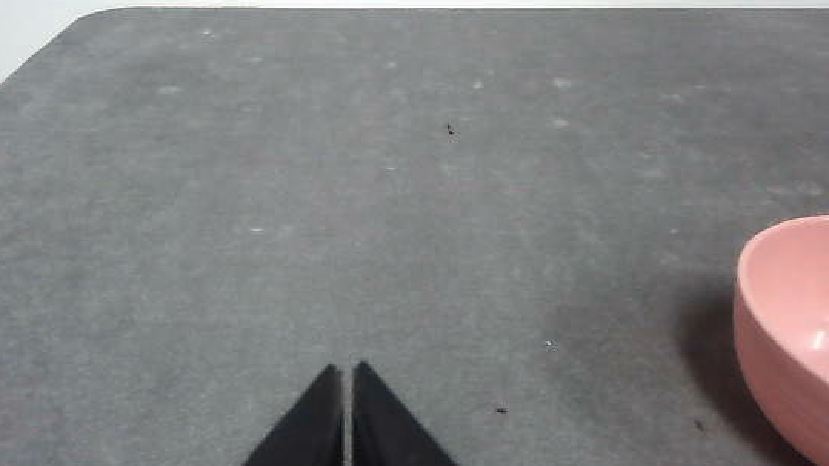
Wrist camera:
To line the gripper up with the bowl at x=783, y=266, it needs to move 17 cm right.
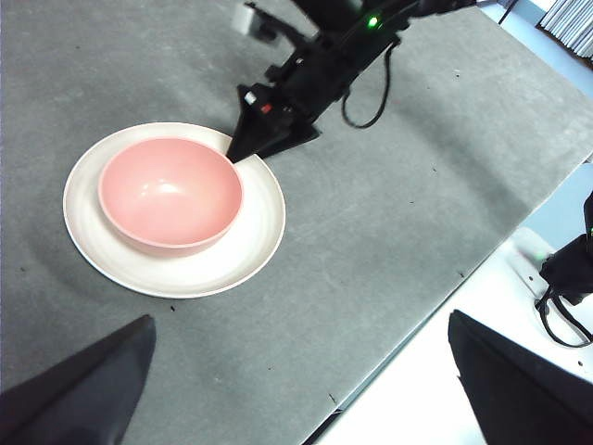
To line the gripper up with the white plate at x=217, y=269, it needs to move 8 cm left.
